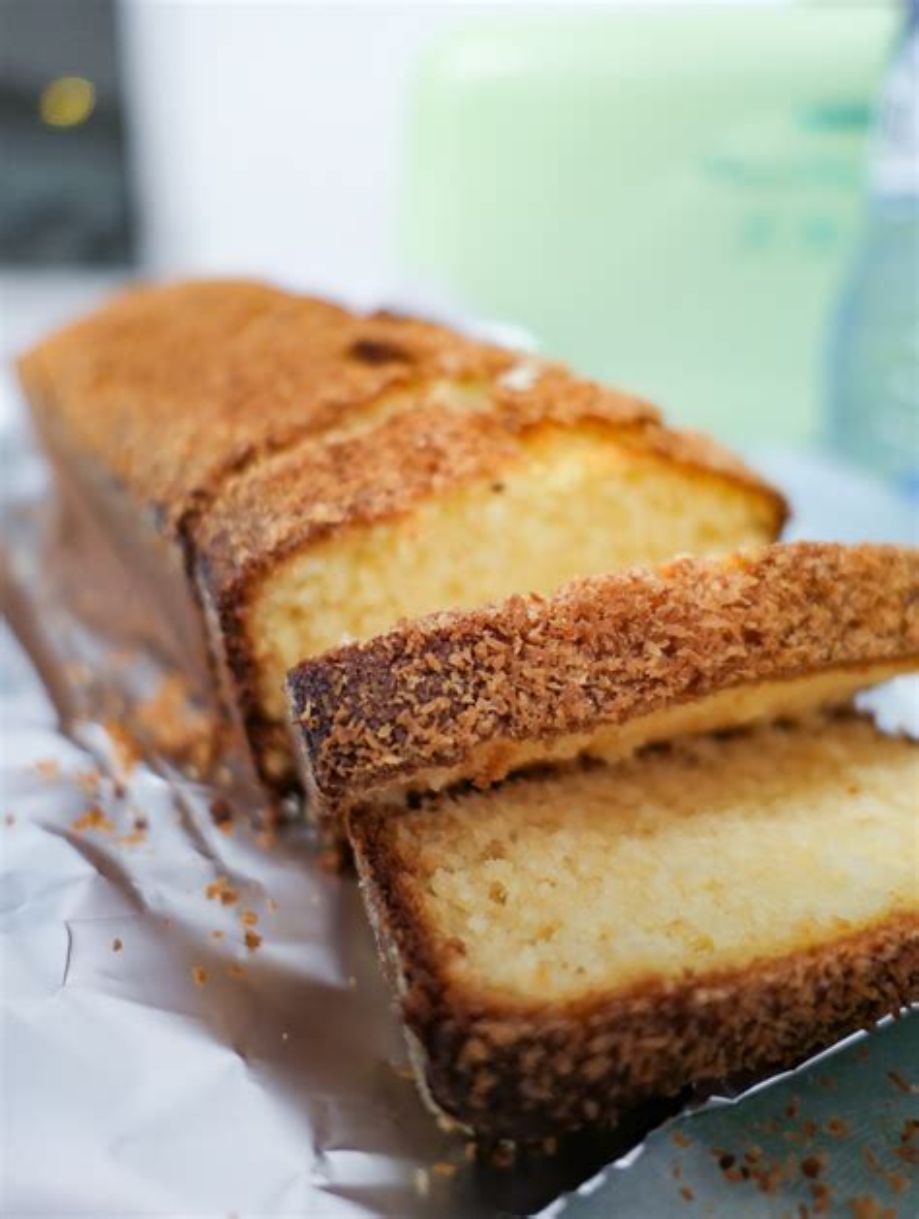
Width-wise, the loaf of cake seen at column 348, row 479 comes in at 88 mm.
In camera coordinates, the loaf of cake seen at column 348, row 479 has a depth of 324 mm.
